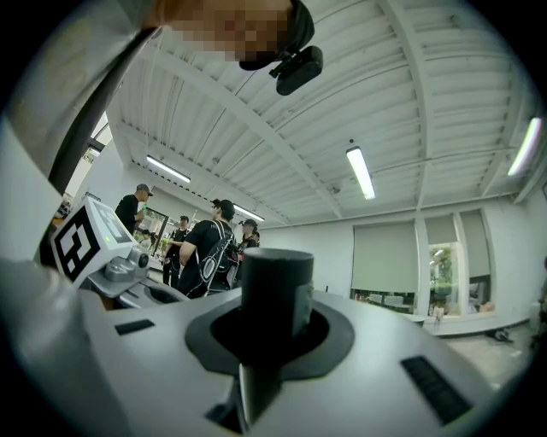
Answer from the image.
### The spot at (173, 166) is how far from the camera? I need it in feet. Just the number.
9.0

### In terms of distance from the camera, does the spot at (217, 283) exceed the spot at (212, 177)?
No.

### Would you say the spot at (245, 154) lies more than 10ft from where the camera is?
No.

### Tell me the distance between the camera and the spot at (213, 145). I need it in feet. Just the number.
6.6

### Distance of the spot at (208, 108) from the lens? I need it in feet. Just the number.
4.5

